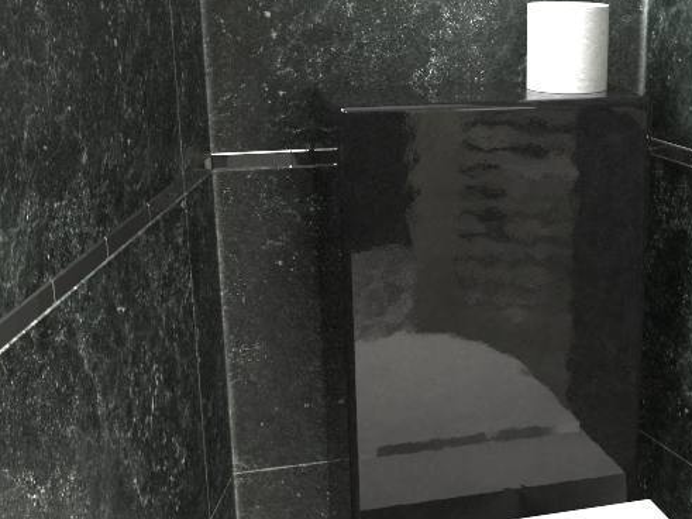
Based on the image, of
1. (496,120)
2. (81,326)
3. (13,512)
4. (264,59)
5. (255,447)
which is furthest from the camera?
(255,447)

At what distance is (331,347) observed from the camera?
6.61 ft

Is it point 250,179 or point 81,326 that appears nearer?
point 81,326

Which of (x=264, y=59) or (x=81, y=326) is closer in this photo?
(x=81, y=326)

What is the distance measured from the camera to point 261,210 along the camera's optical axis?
2.05 meters

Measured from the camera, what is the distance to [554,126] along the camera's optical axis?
185 cm

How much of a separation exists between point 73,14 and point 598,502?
1162 mm

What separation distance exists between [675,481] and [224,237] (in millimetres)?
898

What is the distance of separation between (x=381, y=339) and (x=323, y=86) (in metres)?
0.41

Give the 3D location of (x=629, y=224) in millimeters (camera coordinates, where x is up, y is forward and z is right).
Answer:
(56, 1915, 446)

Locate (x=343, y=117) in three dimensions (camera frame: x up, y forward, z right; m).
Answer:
(0.20, 1.79, 0.00)

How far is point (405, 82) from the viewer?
204 centimetres

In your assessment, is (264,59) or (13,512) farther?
(264,59)

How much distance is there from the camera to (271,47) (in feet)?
6.52

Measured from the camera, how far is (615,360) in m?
1.97

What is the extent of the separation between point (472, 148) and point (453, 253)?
16cm

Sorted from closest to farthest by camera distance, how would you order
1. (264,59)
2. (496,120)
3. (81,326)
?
(81,326) < (496,120) < (264,59)

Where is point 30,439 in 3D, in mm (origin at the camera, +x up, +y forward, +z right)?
(-179, 1278, -307)

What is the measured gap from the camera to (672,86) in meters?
2.03

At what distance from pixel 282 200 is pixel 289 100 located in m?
0.16

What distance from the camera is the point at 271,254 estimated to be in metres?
2.07

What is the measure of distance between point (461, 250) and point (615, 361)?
1.09ft

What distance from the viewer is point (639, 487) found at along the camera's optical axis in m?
2.28
